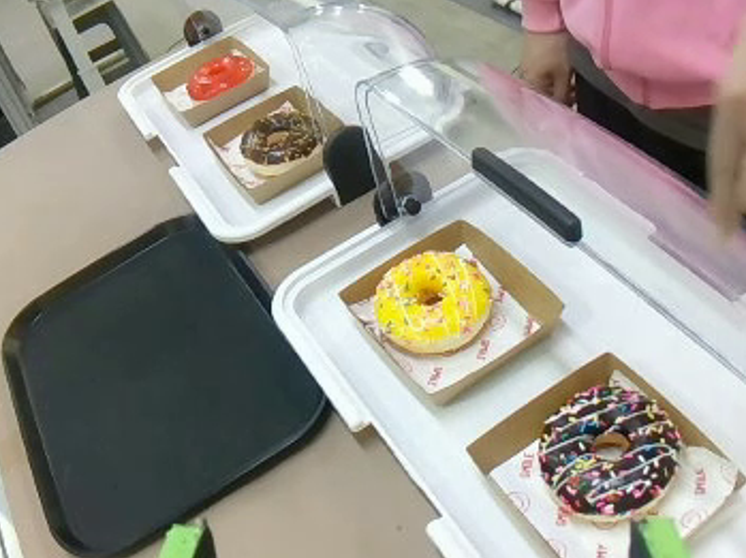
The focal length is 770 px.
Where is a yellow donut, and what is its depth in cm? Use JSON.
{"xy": [430, 304], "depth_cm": 62.0}
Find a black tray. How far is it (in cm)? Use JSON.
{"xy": [161, 390], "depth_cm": 65.7}
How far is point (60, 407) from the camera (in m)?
0.68
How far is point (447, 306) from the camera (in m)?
0.59
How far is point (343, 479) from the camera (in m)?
0.56
